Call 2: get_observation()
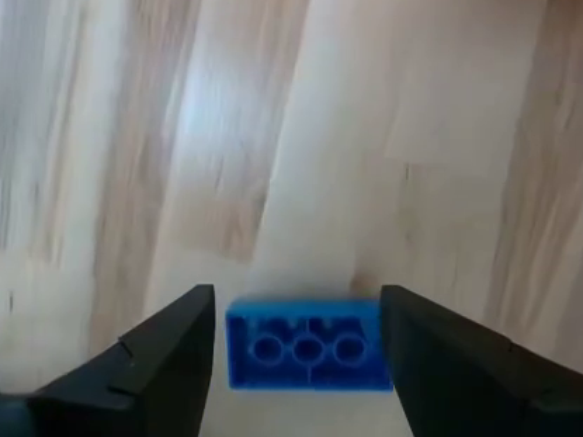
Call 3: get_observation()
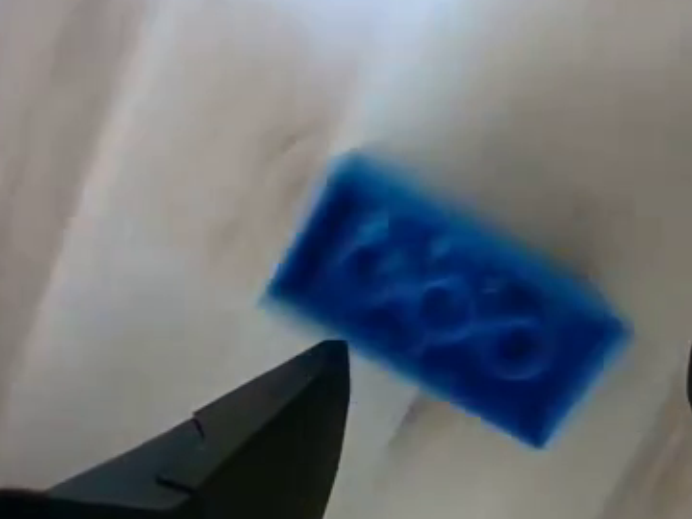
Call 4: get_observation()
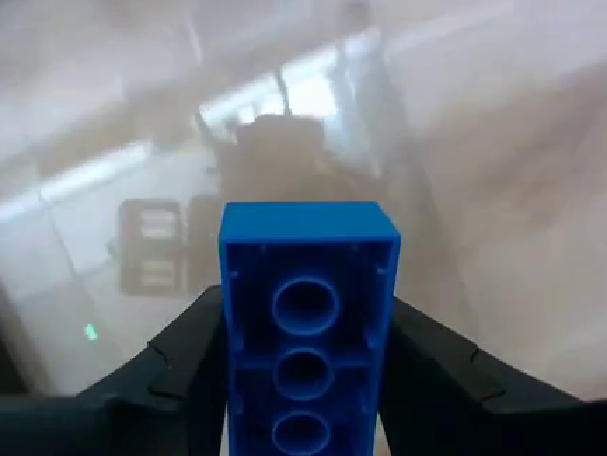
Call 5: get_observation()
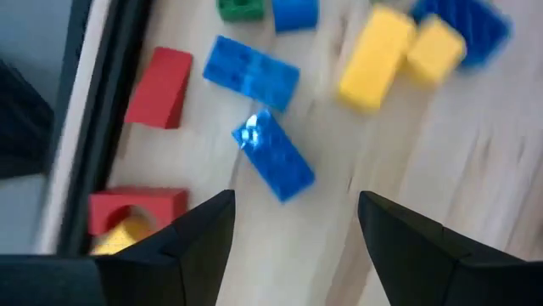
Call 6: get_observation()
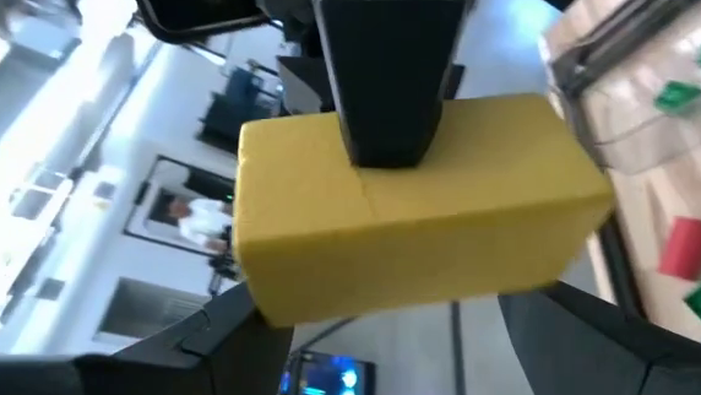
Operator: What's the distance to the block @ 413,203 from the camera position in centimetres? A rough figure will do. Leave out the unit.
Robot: 7
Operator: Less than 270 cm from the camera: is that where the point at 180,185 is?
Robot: No.
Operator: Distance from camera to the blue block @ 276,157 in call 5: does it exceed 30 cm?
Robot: No.
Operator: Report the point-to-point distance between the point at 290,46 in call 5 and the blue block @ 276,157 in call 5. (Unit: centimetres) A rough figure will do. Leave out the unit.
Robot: 9
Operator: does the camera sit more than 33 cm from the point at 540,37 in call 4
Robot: No.
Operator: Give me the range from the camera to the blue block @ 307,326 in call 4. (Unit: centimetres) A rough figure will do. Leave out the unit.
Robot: 8
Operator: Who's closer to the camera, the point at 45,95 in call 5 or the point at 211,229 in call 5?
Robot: point at 211,229 in call 5
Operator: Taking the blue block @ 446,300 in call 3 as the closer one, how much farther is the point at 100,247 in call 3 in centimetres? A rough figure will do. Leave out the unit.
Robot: 3
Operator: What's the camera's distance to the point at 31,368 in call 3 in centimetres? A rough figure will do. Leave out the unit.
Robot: 16
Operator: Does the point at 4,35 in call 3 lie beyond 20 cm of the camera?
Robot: No.
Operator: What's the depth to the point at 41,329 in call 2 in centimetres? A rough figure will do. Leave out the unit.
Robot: 20
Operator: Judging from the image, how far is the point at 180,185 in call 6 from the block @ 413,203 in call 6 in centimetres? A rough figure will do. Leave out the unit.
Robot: 410
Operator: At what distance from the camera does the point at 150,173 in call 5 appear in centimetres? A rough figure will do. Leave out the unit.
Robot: 22
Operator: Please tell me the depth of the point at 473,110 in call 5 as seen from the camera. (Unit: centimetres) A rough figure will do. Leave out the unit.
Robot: 21
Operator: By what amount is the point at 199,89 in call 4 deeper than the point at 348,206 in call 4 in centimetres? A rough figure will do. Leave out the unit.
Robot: 4
